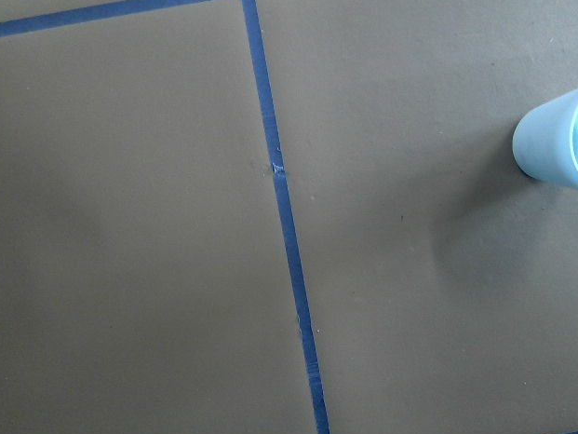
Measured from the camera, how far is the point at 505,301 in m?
0.345

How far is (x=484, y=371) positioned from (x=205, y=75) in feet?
1.047

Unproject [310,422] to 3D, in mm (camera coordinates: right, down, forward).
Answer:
(17, 166, 350)

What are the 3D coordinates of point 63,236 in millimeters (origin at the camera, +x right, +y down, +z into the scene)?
(-172, 15, 330)

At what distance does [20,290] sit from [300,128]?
0.249 m

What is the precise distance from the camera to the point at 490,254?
34.1 centimetres

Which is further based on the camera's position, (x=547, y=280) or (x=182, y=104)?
(x=547, y=280)

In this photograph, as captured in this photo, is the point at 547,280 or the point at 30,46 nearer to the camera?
the point at 30,46

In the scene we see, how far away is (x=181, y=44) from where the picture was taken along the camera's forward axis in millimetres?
318

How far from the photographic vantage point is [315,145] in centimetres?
32.8

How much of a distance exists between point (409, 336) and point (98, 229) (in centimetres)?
25.7

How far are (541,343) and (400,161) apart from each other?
18.7 cm

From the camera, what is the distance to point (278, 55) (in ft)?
1.053

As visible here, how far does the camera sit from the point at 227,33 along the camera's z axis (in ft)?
1.045

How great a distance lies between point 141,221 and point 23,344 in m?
0.136

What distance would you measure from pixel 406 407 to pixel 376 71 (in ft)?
0.874

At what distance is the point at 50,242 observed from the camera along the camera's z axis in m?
0.330

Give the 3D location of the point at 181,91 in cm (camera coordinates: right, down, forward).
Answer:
(-7.9, -9.3, 32.2)

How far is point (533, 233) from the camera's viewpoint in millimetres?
340

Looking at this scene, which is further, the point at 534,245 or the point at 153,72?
the point at 534,245

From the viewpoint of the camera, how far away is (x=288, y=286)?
0.339 metres
